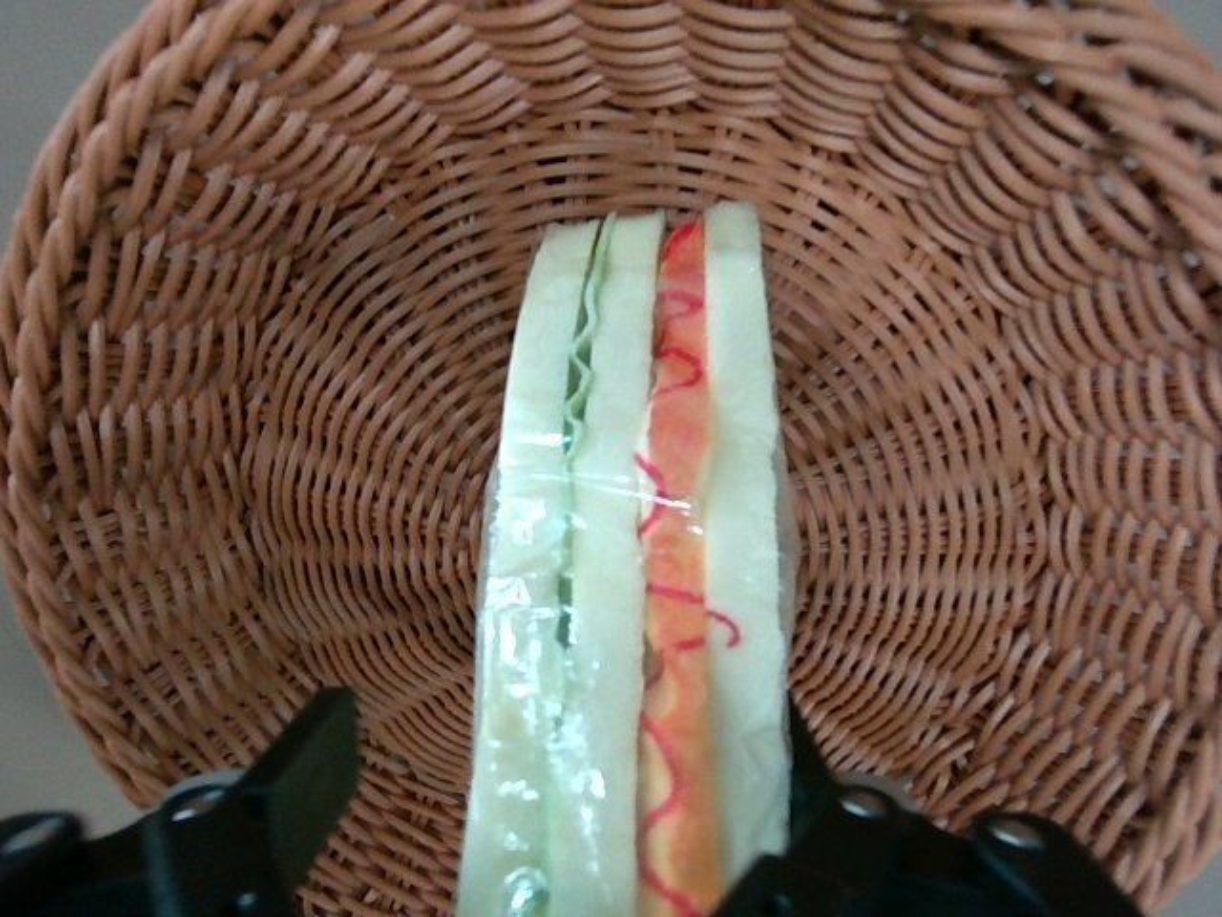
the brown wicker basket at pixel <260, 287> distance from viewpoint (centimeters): 18.6
